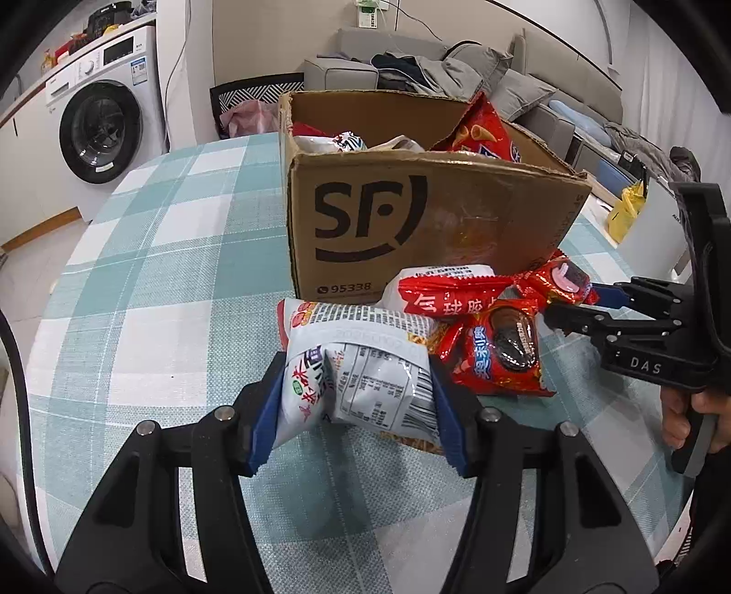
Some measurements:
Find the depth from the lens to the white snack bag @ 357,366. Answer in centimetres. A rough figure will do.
10 cm.

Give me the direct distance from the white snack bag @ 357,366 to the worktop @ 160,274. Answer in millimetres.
That's roughly 237 mm.

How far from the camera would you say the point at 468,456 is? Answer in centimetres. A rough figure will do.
Around 6 cm.

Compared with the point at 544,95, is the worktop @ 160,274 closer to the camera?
Yep.

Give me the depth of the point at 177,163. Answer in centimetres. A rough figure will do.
Looks like 40 cm.

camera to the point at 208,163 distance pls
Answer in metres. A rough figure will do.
Maybe 0.40 m.

